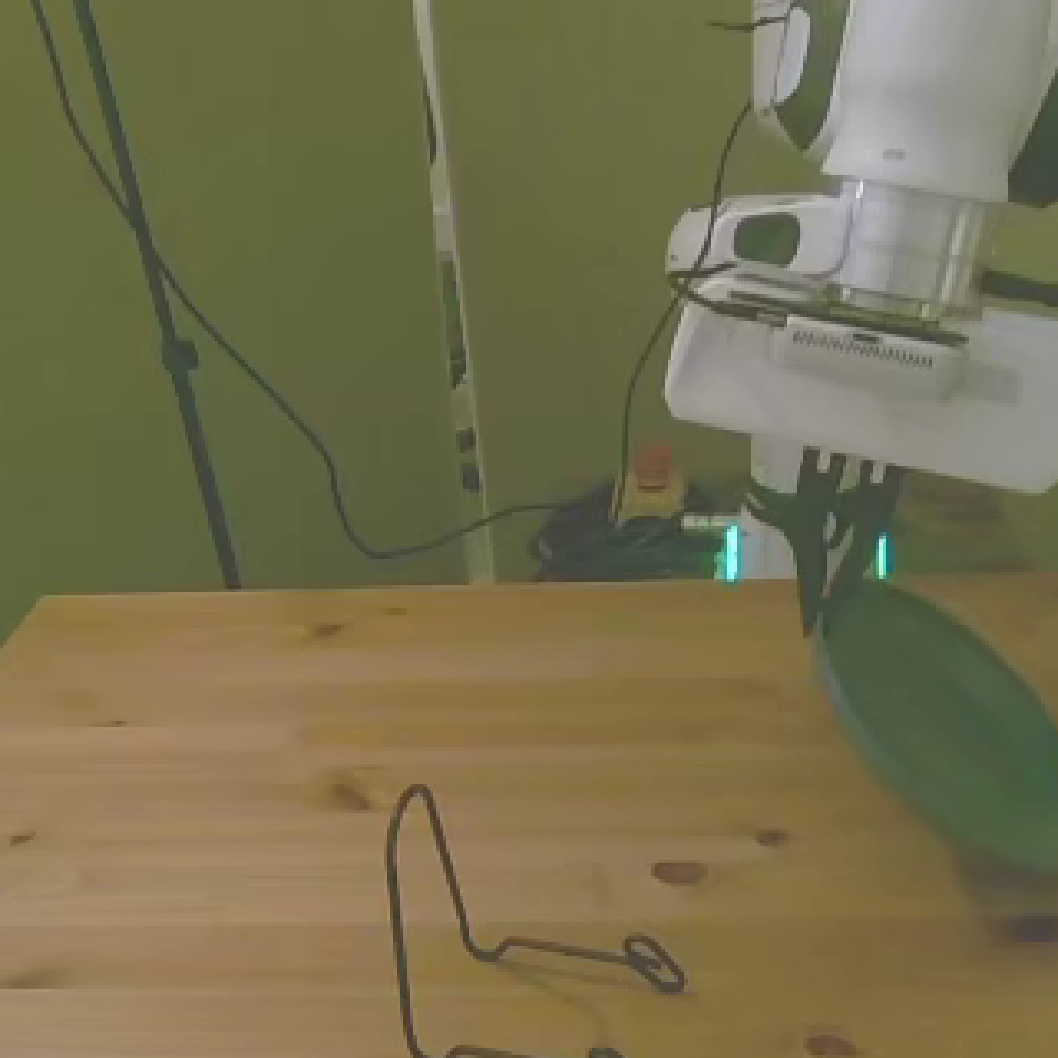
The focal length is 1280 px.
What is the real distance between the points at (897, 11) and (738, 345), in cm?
15.9
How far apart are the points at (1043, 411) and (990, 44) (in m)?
0.159
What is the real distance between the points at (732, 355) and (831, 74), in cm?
13.4
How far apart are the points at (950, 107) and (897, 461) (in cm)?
15.9
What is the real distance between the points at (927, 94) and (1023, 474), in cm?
17.6
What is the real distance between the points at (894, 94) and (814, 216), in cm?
5.9
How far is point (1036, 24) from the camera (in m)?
0.542
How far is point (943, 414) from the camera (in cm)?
61.1
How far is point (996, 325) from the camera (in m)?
0.592
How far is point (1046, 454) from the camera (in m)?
0.604
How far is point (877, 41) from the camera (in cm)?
54.9
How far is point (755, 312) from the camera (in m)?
0.618
